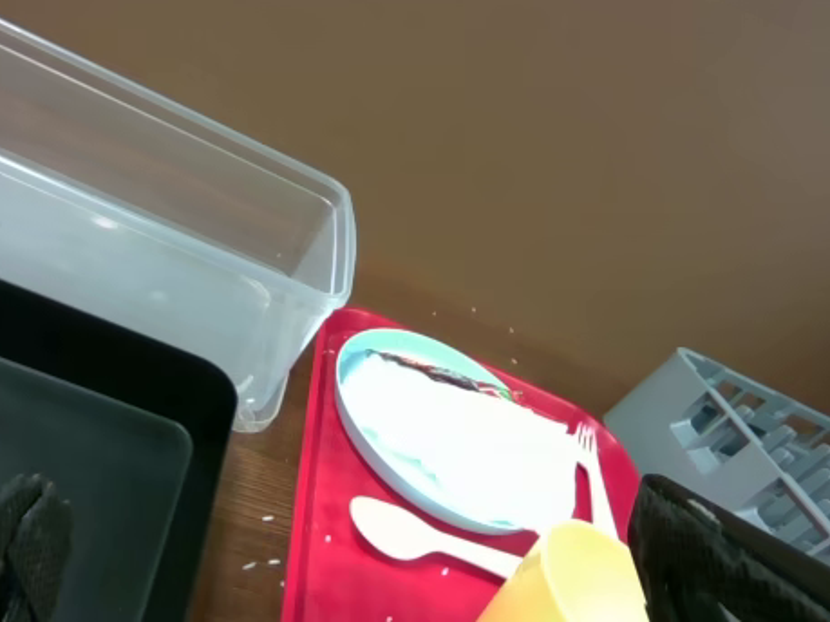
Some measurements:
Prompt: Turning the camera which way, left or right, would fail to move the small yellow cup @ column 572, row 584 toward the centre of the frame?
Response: left

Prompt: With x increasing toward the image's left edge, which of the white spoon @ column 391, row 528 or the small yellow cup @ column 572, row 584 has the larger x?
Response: the white spoon

